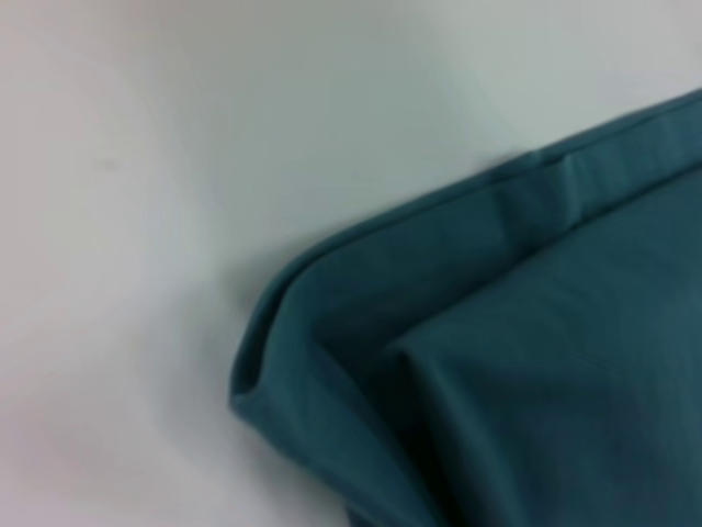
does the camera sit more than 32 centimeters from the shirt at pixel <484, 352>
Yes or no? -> no
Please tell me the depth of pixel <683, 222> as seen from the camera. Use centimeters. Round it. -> 27 centimeters
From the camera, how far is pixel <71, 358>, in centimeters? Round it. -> 18 centimeters
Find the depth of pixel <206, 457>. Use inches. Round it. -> 7 inches
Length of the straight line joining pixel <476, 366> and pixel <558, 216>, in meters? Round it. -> 0.09 meters
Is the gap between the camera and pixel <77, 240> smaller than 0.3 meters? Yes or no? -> yes
